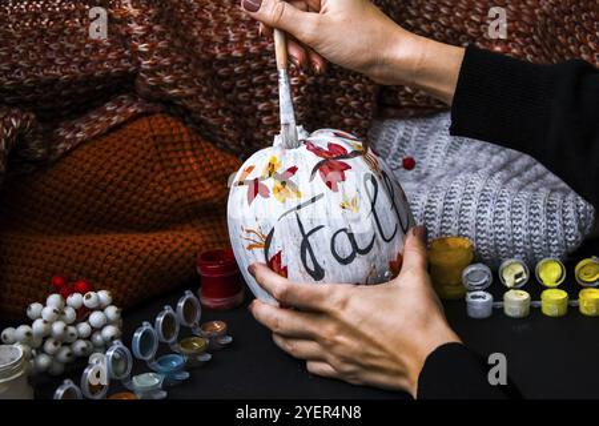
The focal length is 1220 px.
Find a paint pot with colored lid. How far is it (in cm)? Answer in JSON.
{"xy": [163, 362], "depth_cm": 88.4}
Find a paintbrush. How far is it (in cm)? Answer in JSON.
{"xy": [285, 93], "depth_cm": 90.4}
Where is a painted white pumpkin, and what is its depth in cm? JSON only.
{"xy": [318, 212], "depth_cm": 85.8}
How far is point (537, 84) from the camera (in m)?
0.930
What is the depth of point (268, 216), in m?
0.866
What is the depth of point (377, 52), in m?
0.955
